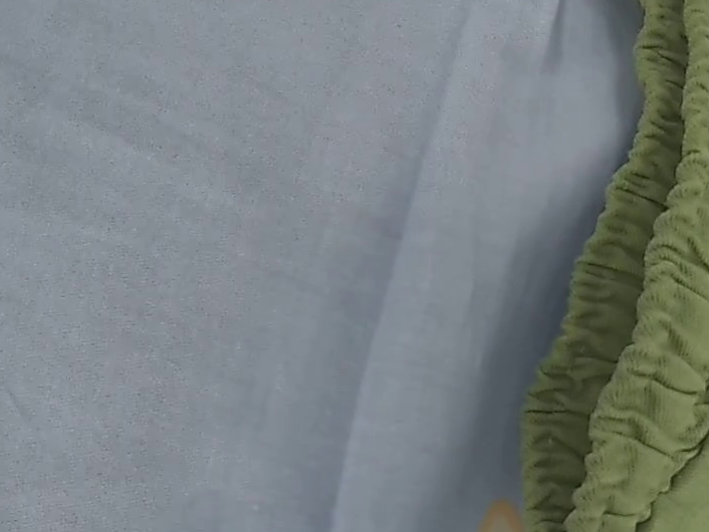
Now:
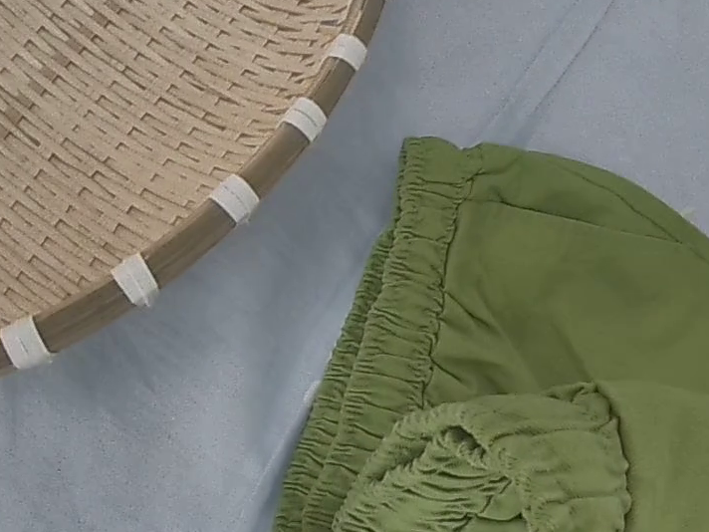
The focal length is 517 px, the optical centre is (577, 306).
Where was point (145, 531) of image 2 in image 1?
out of view
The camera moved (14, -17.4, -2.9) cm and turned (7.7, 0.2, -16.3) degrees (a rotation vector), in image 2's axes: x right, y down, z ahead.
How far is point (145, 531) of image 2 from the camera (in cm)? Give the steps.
Same point in image 1: out of view, so can't triangulate
Depth by eye ≈ 14.0 cm
